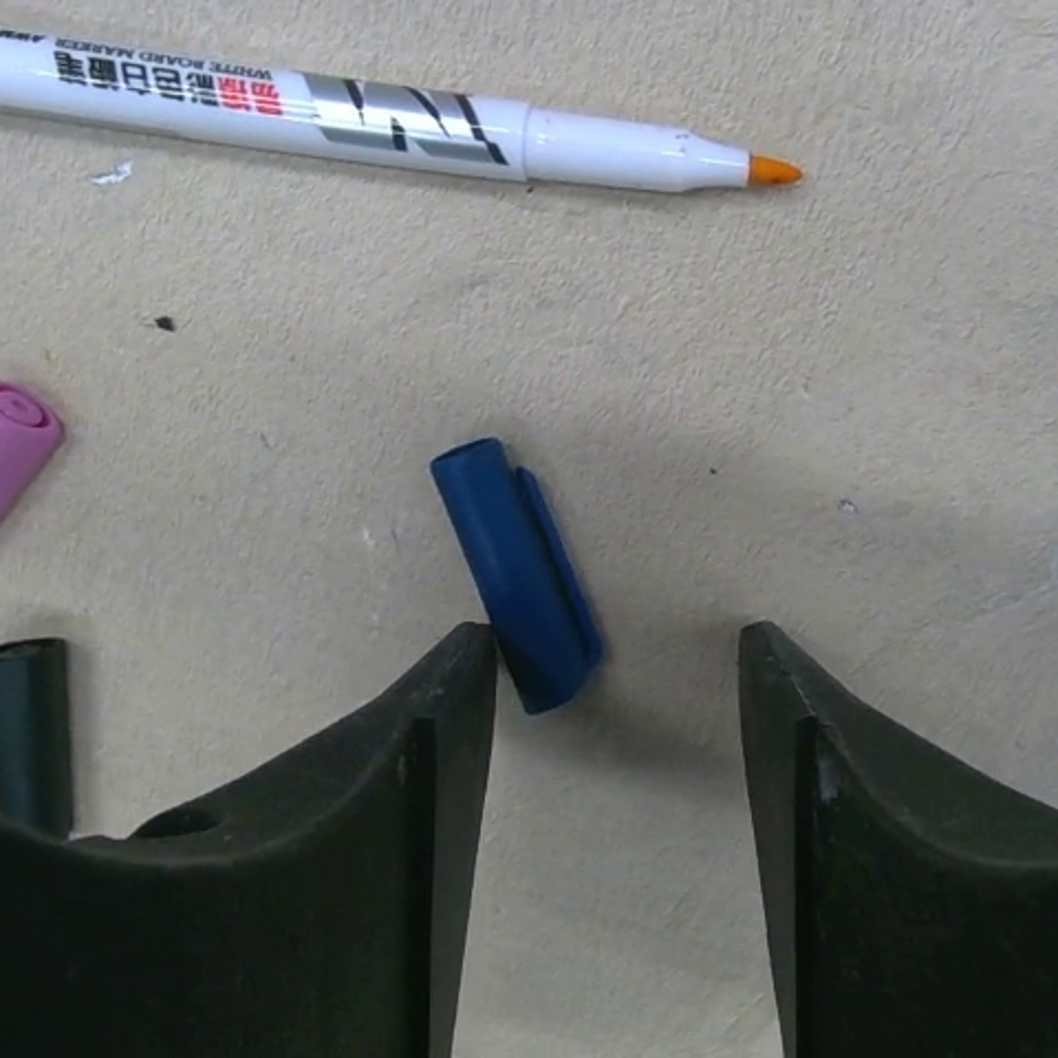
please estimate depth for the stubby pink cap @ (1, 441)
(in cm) 13.9cm.
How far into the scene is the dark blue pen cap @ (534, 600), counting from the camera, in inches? 5.5in.
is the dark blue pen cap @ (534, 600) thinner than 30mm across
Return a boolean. True
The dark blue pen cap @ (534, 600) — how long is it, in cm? 4.1cm.
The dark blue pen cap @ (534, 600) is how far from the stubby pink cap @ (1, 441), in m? 0.082m.
